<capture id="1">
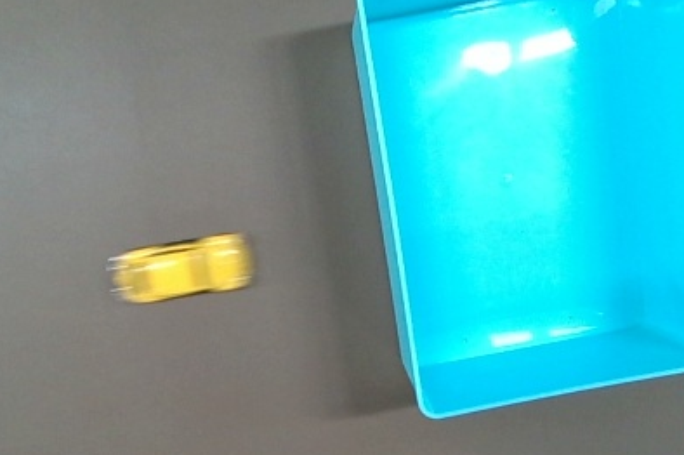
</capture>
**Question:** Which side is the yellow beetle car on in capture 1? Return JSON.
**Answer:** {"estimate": "left"}

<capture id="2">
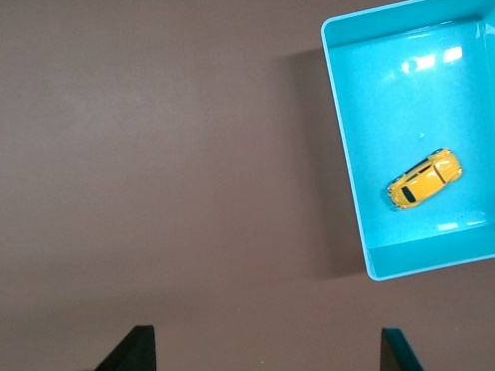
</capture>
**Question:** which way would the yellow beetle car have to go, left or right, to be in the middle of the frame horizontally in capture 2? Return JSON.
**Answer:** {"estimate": "left"}

